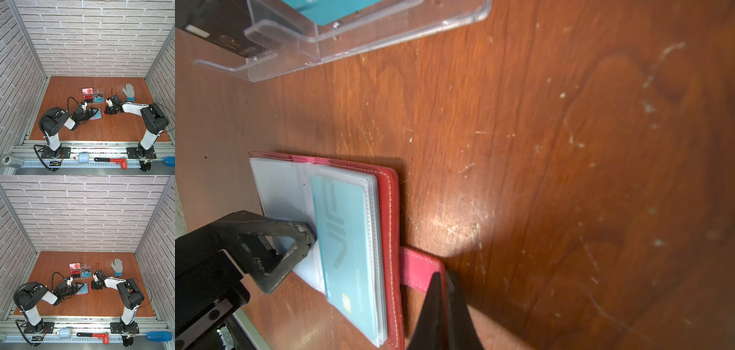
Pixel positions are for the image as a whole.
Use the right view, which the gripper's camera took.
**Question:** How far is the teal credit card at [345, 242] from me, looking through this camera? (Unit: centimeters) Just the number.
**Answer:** 10.7

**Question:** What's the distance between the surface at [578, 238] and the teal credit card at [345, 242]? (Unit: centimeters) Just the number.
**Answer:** 10.8

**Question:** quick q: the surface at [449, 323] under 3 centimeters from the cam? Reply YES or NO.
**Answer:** NO.

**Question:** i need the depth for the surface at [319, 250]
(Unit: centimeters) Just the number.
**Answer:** 12.6

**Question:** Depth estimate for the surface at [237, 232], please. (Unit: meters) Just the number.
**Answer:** 0.140

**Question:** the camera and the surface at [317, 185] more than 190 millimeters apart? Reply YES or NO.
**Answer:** NO.

